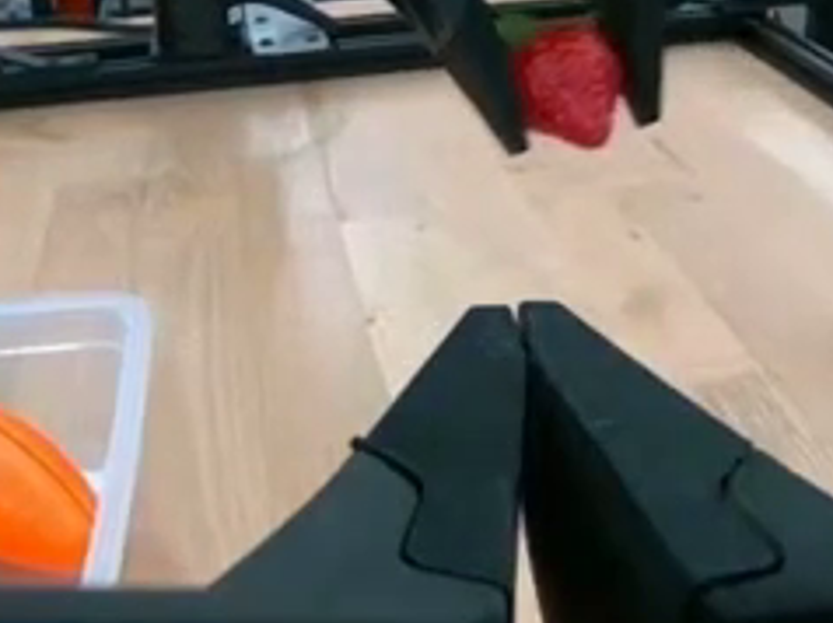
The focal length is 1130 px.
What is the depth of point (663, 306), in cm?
47.8
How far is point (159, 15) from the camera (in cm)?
73.9
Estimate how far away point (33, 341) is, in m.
0.386
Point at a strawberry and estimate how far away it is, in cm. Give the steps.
Position in the image: (568, 85)
Opposite edges: (519, 84), (621, 84)
Size in the image = 621 - 519 = 102 px
Real size ≈ 2.8 cm
Distance from the camera = focal length · real size / size in the image = 1130 · 2.8 / 102 = 31.0 cm
